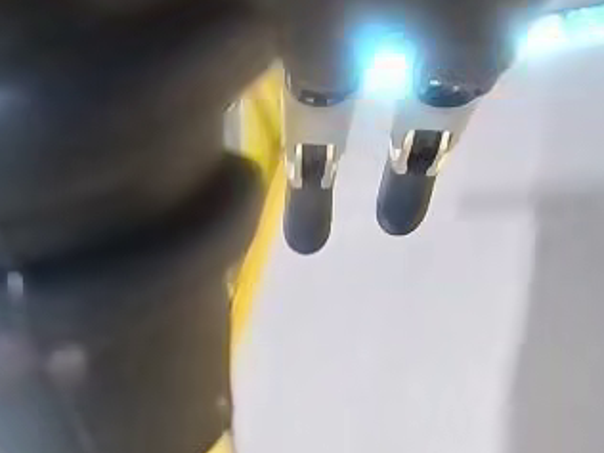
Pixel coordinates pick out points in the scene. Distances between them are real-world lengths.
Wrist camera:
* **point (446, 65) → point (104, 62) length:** 8.0 cm
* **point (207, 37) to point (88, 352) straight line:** 3.9 cm
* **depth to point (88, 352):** 6.9 cm
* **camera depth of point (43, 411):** 7.2 cm
